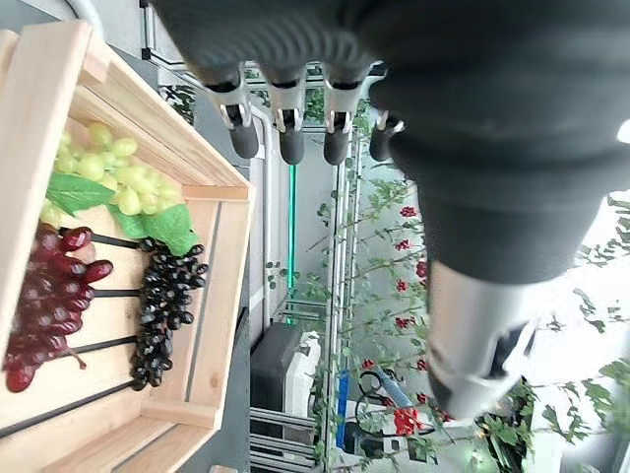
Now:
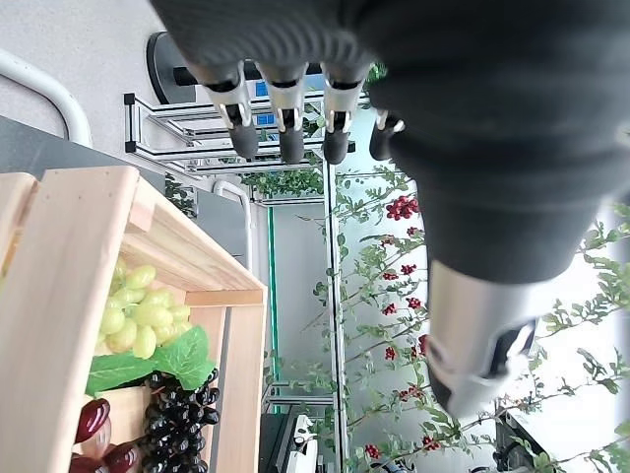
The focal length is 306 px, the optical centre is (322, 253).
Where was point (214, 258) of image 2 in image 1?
[188, 138]
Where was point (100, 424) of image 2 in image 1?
[84, 244]
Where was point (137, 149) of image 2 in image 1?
[152, 56]
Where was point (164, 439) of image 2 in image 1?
[157, 290]
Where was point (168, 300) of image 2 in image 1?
[157, 179]
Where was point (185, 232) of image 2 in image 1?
[148, 99]
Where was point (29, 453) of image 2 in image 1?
[10, 213]
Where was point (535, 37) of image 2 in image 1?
on the gripper
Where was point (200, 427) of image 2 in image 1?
[189, 288]
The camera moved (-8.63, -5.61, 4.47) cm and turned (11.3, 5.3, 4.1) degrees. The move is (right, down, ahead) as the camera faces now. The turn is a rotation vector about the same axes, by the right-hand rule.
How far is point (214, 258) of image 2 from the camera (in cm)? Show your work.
In image 1: (188, 138)
Lens distortion: small
With the camera's turn undone = (188, 138) rotated by (-11.3, -5.3, -4.1) degrees = (155, 210)
Parallax in x = 155 - 214 = -59 px
Pixels from centre = 155 - 322 = -167 px
Depth = (focal length × move right - pixels from centre × move ahead) / parallax = (306 × (-8.63) - (-167) × 4.47) / (-59) = (-2640.78 - (-746.49)) / (-59) = -1894.29 / (-59) = 32.1 cm
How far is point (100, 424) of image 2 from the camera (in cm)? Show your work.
In image 1: (84, 244)
Lens distortion: small
With the camera's turn undone = (84, 244) rotated by (-11.3, -5.3, -4.1) degrees = (31, 327)
Parallax in y = 327 - 424 = -97 px
Pixels from centre = 327 - 253 = 74 px
Depth = (focal length × move down - pixels from centre × move ahead) / parallax = (306 × (-5.61) - 74 × 4.47) / (-97) = (-1716.66 - 330.78) / (-97) = -2047.44 / (-97) = 21.1 cm
